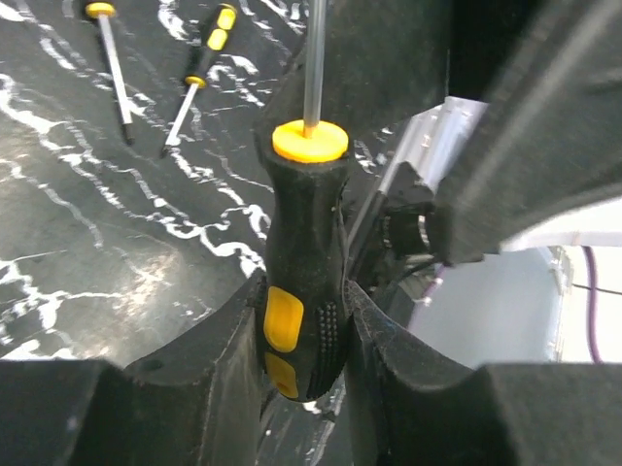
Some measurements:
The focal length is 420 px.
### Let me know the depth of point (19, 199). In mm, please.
Point (19, 199) lies at roughly 278 mm from the camera.

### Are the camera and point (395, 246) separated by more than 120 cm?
nope

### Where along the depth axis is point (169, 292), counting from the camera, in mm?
Relative to the camera, point (169, 292) sits at a depth of 336 mm.

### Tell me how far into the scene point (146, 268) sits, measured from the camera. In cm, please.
The distance from the camera to point (146, 268) is 32.6 cm.

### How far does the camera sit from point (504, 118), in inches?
Relative to the camera, point (504, 118) sits at a depth of 2.5 in.

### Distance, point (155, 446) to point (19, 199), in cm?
The actual distance between point (155, 446) and point (19, 199) is close to 29.5 cm.

